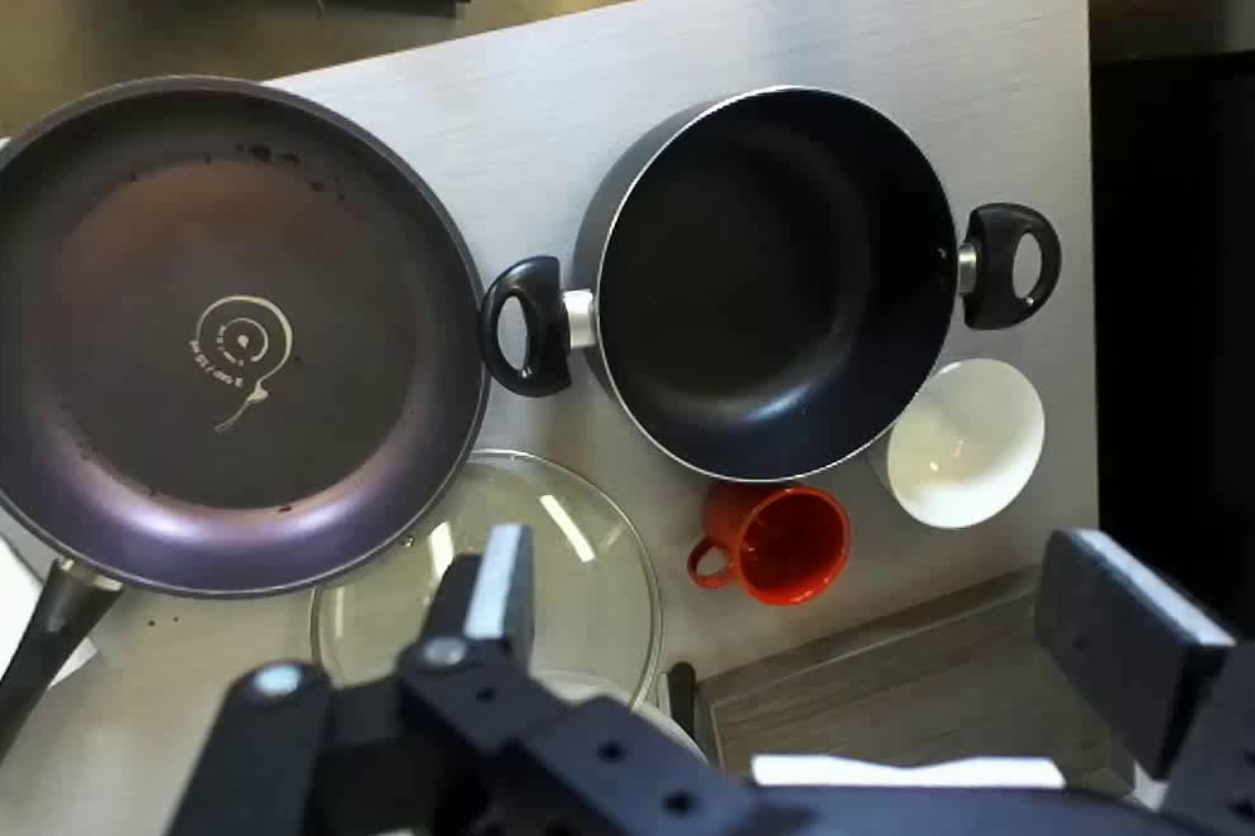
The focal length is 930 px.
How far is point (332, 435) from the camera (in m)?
0.62
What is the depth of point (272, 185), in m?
0.57
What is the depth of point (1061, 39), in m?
0.68
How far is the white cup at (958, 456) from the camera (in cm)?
71.3
